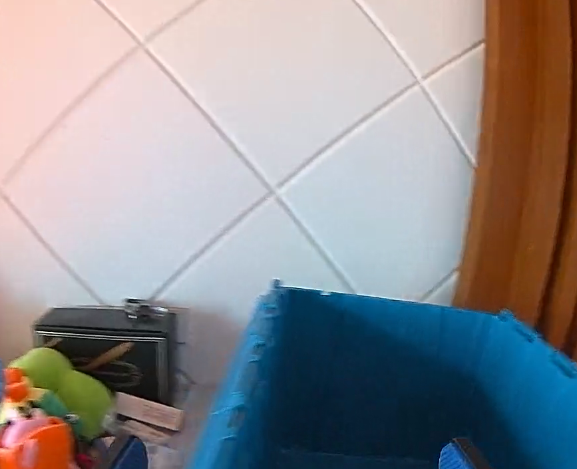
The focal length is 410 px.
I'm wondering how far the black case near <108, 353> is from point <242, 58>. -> About 63.0 cm.
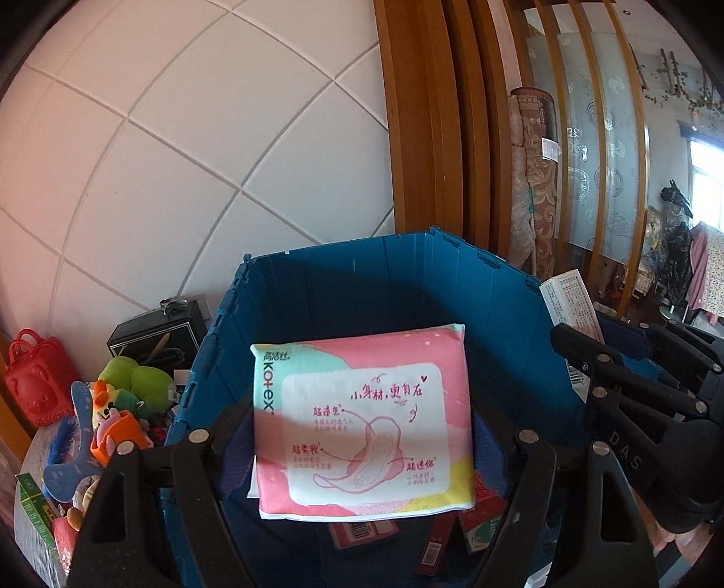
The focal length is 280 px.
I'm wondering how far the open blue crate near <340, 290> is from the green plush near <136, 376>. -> About 51.7 cm.
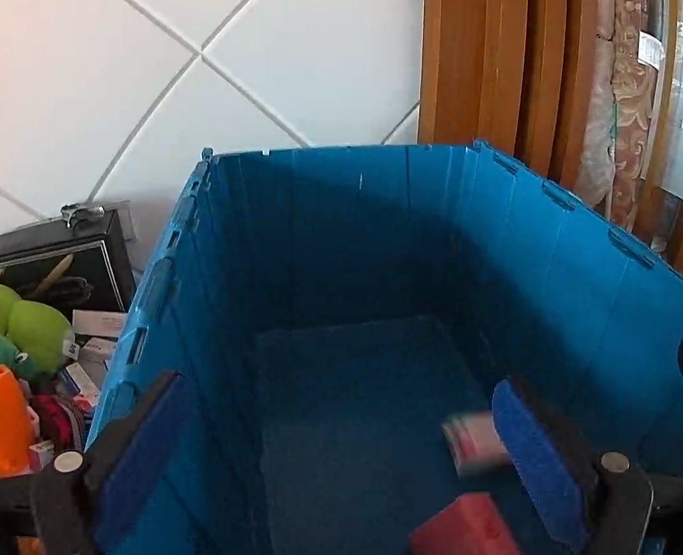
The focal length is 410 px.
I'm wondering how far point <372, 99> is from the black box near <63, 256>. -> About 71.2 cm.
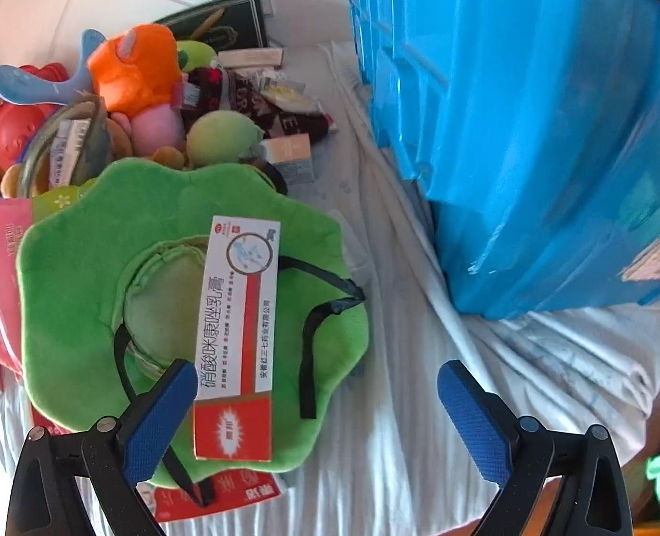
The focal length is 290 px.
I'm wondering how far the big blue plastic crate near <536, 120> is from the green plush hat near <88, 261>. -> About 18.5 cm.
